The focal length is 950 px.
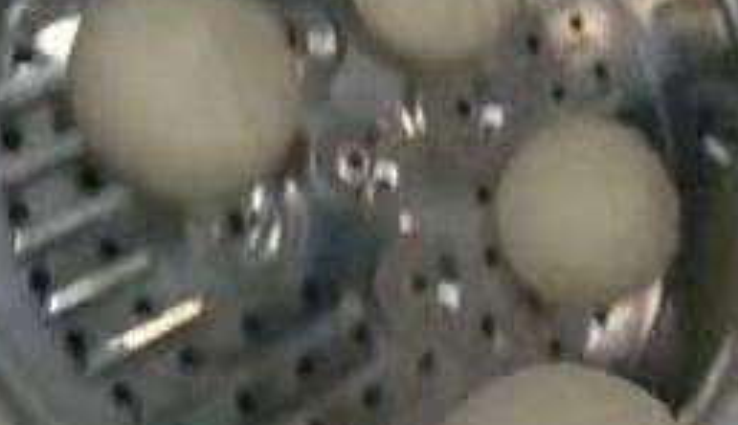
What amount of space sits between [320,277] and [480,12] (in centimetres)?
11.4

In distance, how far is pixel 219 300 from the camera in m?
0.35

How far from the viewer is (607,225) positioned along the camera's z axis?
13.80 inches

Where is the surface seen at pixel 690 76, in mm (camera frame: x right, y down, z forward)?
(129, -55, 372)

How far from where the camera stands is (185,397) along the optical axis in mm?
339

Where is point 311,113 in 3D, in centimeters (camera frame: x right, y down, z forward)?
(-2.0, -3.7, 37.3)

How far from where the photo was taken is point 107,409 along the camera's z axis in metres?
0.33

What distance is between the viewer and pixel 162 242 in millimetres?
350

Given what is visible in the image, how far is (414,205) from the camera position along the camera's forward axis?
37.5 centimetres

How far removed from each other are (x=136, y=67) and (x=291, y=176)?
0.234 ft

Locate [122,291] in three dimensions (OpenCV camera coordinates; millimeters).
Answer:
(-83, 28, 342)

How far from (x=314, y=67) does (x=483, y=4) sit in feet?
0.23

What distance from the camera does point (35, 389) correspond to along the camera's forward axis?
0.32 metres

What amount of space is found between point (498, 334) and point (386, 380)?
1.94 inches

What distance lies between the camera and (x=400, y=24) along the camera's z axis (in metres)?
0.36

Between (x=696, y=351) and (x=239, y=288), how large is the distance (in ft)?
0.55

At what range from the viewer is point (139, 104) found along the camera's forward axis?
32.0 centimetres

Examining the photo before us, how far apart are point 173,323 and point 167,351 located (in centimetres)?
1.0
